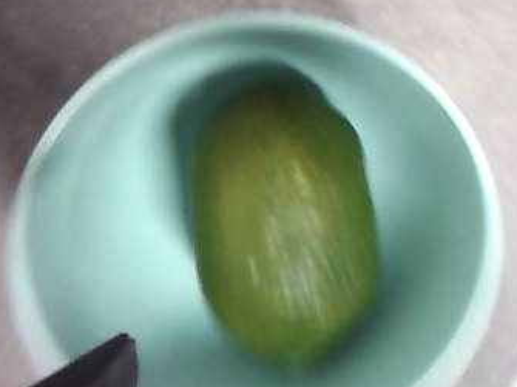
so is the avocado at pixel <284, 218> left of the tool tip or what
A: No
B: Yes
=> B: Yes
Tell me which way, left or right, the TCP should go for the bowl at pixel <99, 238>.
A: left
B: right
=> A: left
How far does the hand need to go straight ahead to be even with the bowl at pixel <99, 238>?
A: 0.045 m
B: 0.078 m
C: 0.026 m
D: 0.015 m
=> B: 0.078 m
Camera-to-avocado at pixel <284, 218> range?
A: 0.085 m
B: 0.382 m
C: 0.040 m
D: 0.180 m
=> D: 0.180 m
